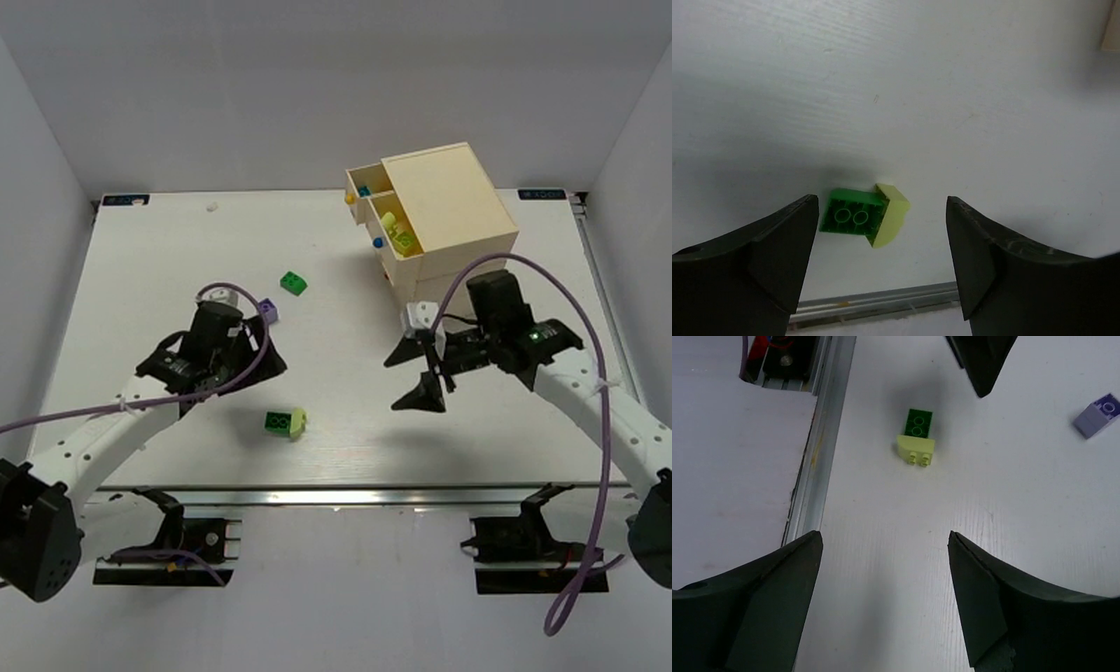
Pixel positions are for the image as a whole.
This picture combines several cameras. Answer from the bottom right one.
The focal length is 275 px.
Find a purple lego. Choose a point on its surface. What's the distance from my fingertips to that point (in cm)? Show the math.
Where the fingertips would meet: pixel (884, 538), depth ≈ 14.9 cm
Purple lego: pixel (1097, 414), depth ≈ 33.6 cm
Ahead = object depth − fingertip depth = 33.6 − 14.9 = 18.7 cm
Right of the fingertips ≈ 25.6 cm
Down from the fingertips ≈ -13.2 cm
Distance = √(ahead² + right² + down²) = √(18.7² + 25.6² + (-13.2)²) = 34.3 cm
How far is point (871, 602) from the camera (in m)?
0.309
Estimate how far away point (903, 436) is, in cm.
33.9
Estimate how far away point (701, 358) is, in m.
0.423
